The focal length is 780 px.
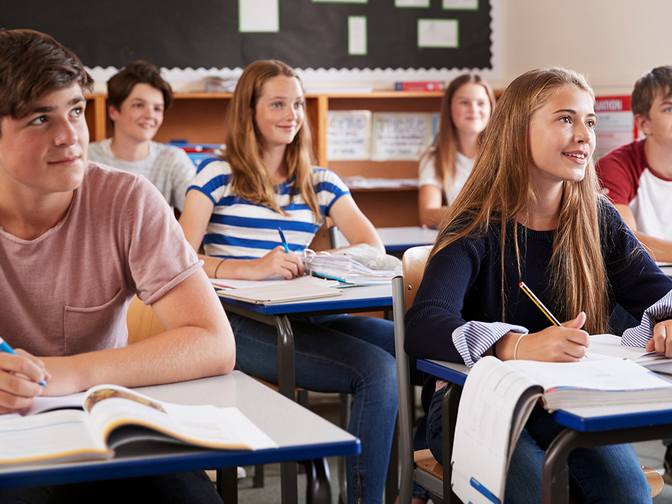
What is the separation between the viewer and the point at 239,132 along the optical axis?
109 inches

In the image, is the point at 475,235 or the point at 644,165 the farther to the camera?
the point at 644,165

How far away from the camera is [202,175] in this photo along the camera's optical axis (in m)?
2.69

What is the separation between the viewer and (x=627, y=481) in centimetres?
134

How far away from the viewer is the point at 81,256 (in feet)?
4.53

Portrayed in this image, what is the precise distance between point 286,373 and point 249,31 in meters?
3.03

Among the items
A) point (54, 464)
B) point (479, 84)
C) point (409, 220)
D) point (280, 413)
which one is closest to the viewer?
point (54, 464)

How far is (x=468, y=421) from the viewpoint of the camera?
1223mm

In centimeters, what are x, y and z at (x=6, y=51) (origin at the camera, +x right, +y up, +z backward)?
(-51, 31, -123)

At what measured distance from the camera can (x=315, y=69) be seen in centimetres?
470

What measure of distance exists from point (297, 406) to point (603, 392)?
0.42 m

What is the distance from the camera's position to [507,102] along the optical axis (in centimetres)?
173

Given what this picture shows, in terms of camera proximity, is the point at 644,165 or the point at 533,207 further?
the point at 644,165

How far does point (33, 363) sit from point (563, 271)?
108 cm

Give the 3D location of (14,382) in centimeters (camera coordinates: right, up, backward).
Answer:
(-41, -17, -102)

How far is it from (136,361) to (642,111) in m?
2.31

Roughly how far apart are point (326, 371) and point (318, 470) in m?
1.21

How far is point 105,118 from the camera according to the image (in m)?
4.29

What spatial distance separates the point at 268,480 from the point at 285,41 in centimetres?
278

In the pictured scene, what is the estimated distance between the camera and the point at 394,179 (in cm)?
498

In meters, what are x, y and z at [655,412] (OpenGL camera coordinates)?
(0.43, -0.21, -1.04)

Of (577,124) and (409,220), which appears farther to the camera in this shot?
(409,220)

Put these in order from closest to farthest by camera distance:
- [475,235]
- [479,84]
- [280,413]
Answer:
[280,413] → [475,235] → [479,84]
